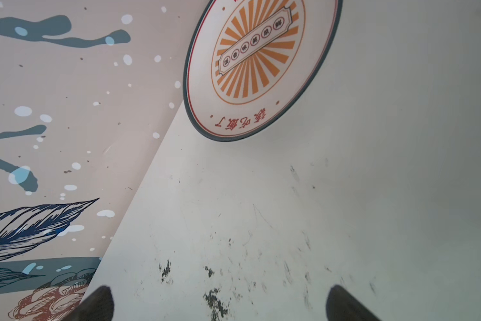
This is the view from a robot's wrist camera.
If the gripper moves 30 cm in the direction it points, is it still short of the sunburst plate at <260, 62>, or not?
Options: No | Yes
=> No
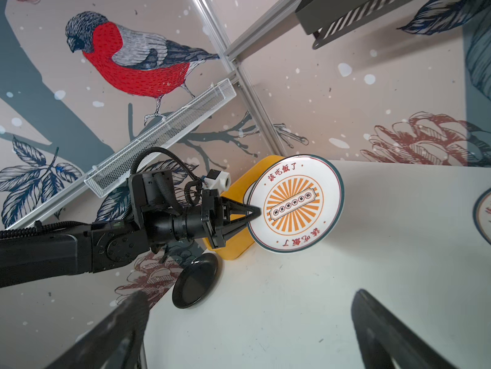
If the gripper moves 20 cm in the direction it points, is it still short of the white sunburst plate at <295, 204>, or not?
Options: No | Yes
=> Yes
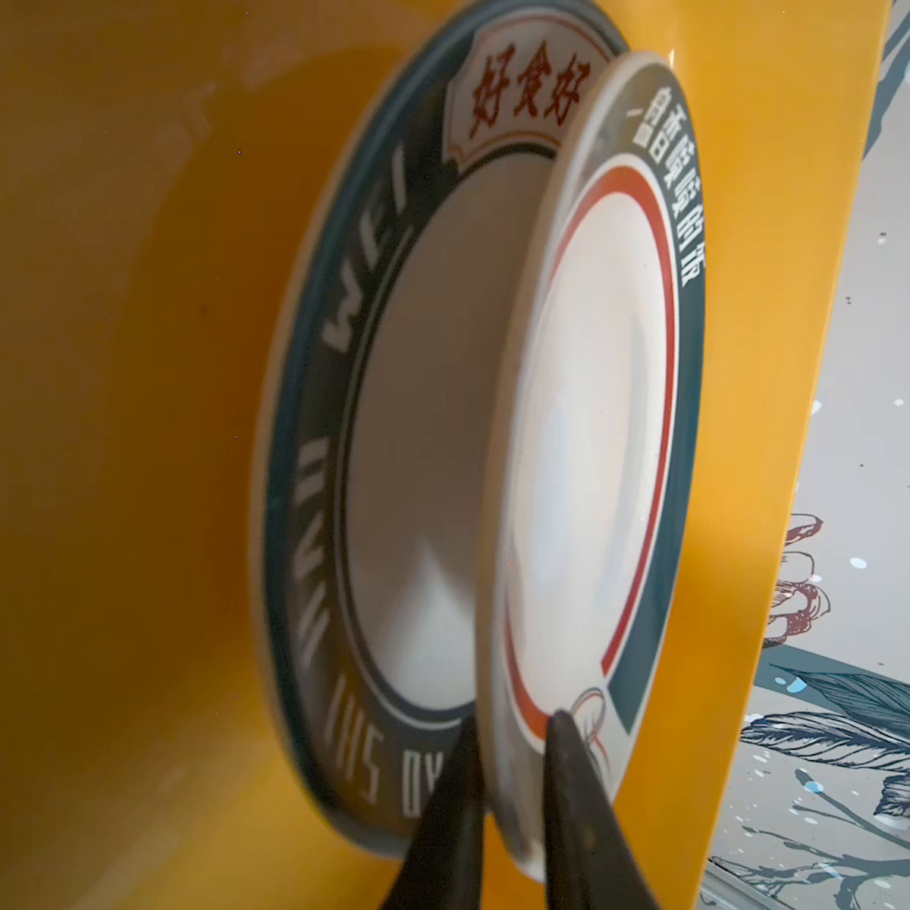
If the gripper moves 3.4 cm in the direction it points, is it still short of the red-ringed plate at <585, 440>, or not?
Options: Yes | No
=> Yes
